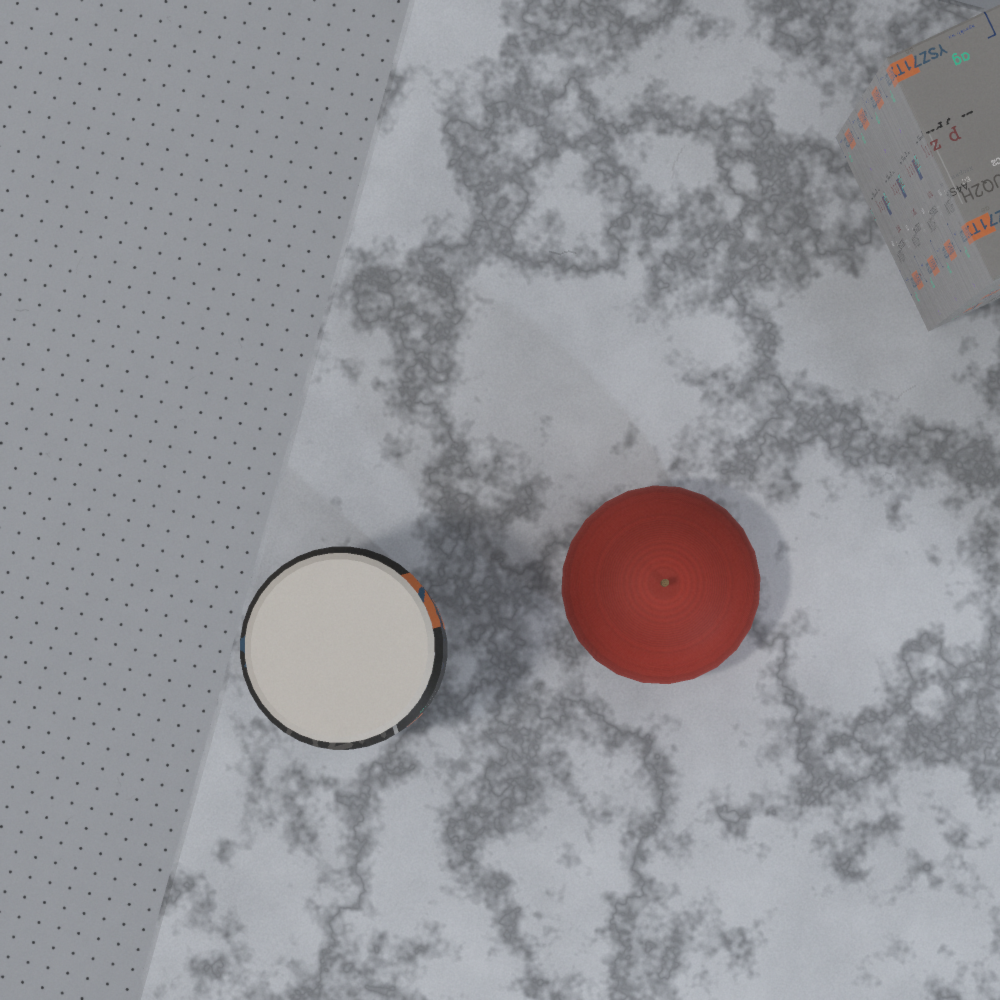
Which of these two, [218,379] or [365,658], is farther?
[218,379]

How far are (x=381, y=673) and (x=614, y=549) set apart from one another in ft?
0.405

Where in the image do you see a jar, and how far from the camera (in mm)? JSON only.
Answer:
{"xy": [342, 648], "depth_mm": 1361}

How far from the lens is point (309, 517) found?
1509mm

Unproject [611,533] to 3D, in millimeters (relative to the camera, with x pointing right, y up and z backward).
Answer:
(37, -11, -1454)

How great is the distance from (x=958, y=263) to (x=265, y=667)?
25.1 centimetres

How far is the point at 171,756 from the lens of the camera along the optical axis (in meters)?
2.190

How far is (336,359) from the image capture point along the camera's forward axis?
1511mm

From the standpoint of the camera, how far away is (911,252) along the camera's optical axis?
1460 millimetres

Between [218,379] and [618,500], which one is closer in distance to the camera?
[618,500]

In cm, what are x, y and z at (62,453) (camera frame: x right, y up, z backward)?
(-22.1, 2.3, -219.6)

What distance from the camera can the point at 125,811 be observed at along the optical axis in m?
2.189

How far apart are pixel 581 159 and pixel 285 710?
258mm

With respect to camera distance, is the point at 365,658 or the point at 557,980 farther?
the point at 557,980

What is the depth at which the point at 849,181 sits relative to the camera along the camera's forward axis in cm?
151.3

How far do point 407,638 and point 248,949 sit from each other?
0.621 feet

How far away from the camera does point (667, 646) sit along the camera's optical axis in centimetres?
145.0

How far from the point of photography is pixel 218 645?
2192 millimetres
